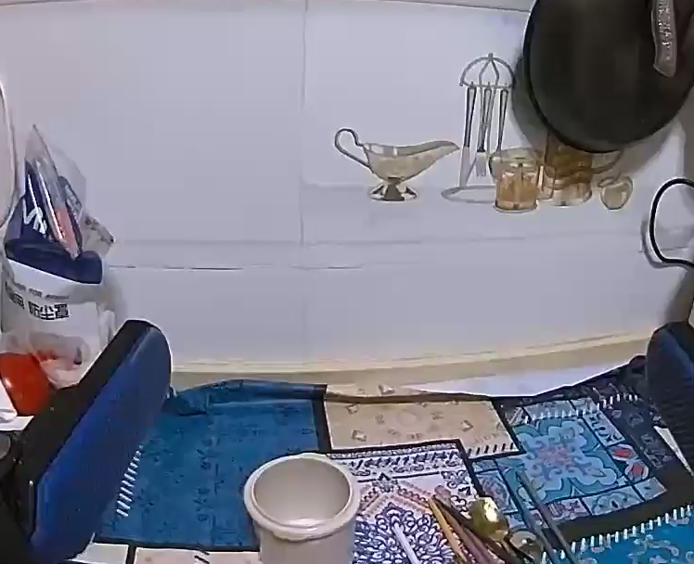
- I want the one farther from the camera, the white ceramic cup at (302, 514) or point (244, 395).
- Point (244, 395).
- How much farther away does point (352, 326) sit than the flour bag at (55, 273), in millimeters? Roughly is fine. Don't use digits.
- Two hundred eleven millimetres.
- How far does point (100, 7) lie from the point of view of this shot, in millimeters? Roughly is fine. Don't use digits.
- Four hundred ninety-seven millimetres.
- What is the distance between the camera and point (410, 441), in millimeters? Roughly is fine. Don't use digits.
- Six hundred forty-three millimetres.
